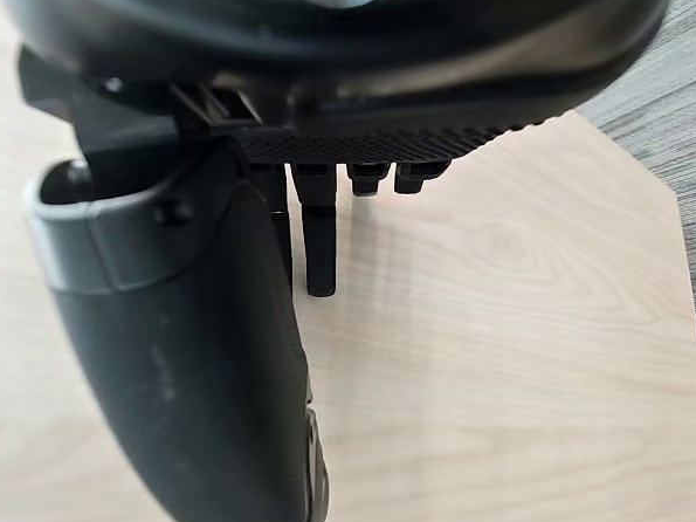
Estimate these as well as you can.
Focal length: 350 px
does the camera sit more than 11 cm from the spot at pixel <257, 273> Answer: Nope.
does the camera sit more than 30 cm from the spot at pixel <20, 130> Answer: Nope.
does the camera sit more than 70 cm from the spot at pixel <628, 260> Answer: Nope.
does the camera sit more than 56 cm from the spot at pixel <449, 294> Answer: Nope.
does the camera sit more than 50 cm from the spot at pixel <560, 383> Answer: Nope.
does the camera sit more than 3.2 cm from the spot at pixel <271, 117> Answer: Yep.
